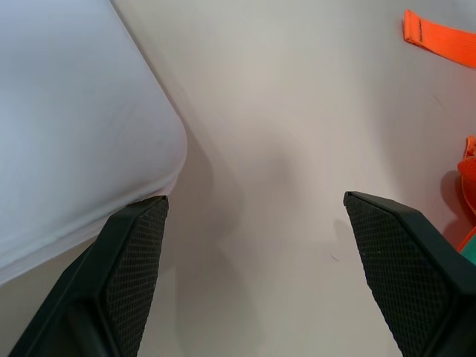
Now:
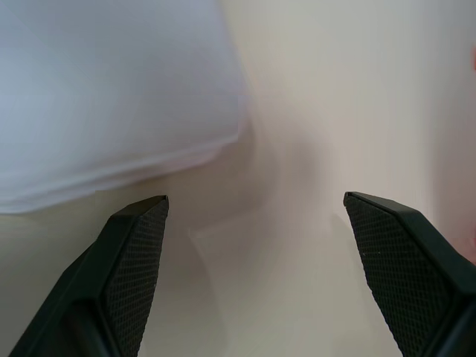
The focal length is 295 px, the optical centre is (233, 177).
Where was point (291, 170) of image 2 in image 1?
[245, 177]
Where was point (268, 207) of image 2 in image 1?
[230, 218]
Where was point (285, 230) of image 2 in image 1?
[252, 236]
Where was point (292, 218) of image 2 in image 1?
[256, 222]
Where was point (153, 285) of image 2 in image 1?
on the gripper
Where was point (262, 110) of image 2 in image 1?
[204, 128]
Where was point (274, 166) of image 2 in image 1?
[228, 177]
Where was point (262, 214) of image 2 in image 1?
[226, 226]
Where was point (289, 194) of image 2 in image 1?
[249, 200]
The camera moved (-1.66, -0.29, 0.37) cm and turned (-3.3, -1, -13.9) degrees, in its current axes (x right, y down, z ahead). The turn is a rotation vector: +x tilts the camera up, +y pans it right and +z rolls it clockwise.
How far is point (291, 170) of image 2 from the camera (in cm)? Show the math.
Match in image 1: (245, 177)
Lens distortion: small
Corrected for the turn = (245, 177) rotated by (3.3, 1, 13.9) degrees = (252, 164)
Parallax in x = 252 - 291 = -39 px
Pixels from centre = 252 - 233 = 19 px
Depth = (focal length × move right - pixels from centre × move ahead) / parallax = (295 × (-1.66) - 19 × 0.37) / (-39) = (-489.7 - 7.03) / (-39) = -496.73 / (-39) = 12.7 cm
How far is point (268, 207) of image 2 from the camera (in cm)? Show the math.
Match in image 1: (230, 218)
Lens distortion: small
Corrected for the turn = (230, 218) rotated by (3.3, 1, 13.9) degrees = (227, 200)
Parallax in x = 227 - 268 = -41 px
Pixels from centre = 227 - 233 = -6 px
Depth = (focal length × move right - pixels from centre × move ahead) / parallax = (295 × (-1.66) - (-6) × 0.37) / (-41) = (-489.7 - (-2.22)) / (-41) = -487.48 / (-41) = 11.9 cm
